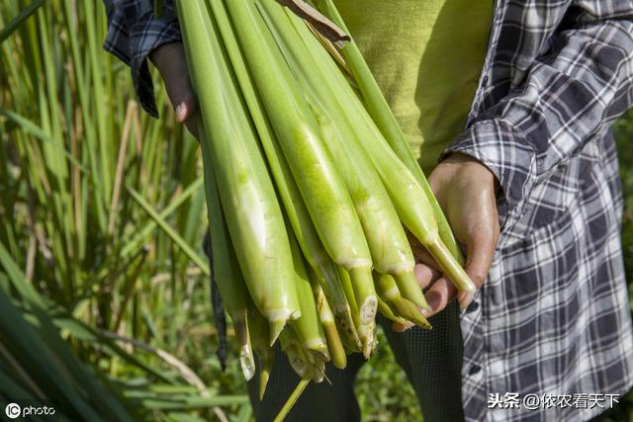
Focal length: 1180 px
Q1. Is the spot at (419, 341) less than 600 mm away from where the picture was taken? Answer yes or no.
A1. no

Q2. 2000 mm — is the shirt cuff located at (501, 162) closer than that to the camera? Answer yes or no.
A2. yes

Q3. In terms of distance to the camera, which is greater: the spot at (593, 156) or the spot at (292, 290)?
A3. the spot at (593, 156)

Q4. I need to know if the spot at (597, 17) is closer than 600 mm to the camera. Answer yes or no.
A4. no

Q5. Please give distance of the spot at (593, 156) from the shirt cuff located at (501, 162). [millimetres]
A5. 233 mm

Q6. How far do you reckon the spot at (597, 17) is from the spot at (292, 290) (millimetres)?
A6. 463 mm

